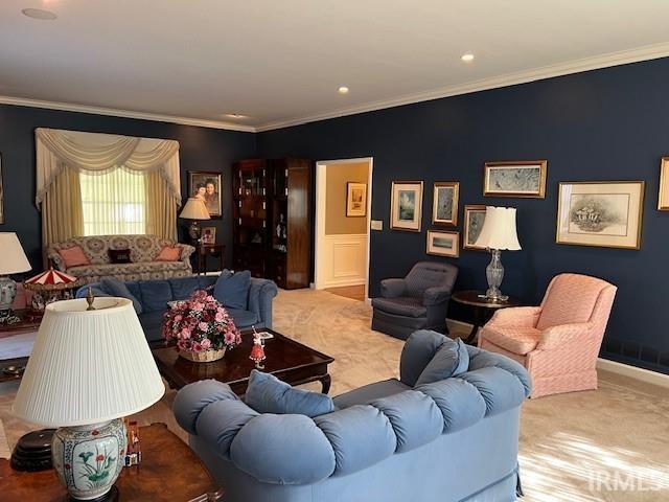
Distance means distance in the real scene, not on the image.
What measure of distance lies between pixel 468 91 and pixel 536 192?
1480 mm

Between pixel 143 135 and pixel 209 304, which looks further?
pixel 143 135

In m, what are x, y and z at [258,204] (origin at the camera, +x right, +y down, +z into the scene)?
(-1.33, -0.82, 8.68)

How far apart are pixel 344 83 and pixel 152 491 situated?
502 cm

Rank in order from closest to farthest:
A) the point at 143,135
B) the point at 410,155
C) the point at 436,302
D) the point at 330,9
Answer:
the point at 330,9 → the point at 436,302 → the point at 410,155 → the point at 143,135

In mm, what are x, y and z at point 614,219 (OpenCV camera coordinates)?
(2555, -291, 4512)

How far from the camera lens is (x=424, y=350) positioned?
9.62ft

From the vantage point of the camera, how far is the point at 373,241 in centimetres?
723

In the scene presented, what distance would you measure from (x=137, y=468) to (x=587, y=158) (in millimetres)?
4627

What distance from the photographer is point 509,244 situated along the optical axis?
4887mm

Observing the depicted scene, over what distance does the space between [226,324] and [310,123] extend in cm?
541

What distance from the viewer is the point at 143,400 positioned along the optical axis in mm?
1289

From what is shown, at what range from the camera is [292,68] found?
508cm

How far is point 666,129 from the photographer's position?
4195 mm

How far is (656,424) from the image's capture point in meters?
3.52

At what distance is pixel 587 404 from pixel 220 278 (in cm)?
353

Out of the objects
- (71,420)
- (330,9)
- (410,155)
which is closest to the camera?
(71,420)

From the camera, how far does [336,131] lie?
25.3 feet

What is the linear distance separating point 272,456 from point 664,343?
13.3ft

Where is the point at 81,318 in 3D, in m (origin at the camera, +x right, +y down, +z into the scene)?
(-0.63, 0.17, 1.23)

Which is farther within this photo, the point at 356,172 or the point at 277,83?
the point at 356,172

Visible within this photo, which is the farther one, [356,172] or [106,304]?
[356,172]

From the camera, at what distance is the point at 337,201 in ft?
28.6
